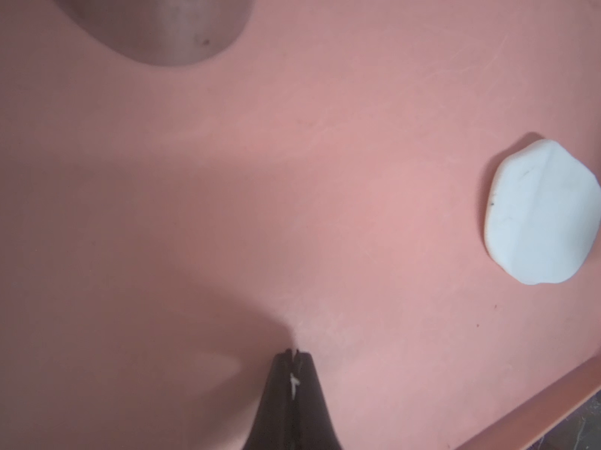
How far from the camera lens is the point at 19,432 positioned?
2.62 inches

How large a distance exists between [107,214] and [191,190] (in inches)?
0.93

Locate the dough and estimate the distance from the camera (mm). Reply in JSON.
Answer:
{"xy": [544, 212], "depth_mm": 150}

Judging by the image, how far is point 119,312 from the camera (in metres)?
0.074

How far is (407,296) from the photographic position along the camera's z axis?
0.120 meters

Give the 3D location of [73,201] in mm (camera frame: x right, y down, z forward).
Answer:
(-63, -6, 67)

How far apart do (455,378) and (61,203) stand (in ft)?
0.611

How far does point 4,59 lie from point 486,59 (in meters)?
0.181

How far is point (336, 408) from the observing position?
0.110 metres

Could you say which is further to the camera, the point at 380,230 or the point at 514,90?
the point at 514,90

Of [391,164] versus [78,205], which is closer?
[78,205]

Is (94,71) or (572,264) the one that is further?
(572,264)

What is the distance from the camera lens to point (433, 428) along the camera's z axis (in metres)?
0.137

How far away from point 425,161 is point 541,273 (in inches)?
4.60

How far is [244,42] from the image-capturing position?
0.266 ft

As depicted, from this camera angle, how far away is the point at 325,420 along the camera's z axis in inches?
2.56

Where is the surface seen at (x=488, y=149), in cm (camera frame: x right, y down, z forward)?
(9.7, -3.7, 13.4)

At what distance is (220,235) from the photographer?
8.4cm
